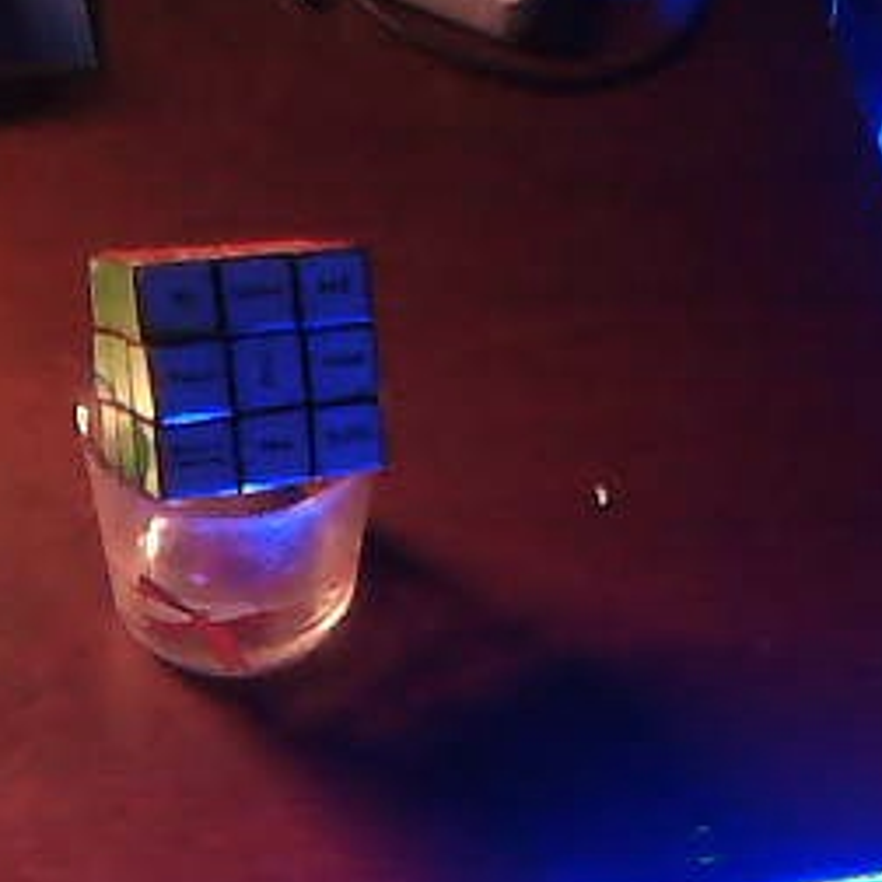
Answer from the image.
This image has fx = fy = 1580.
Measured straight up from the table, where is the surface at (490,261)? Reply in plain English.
Its height is 0 cm.

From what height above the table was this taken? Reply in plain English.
It's 45 cm up.

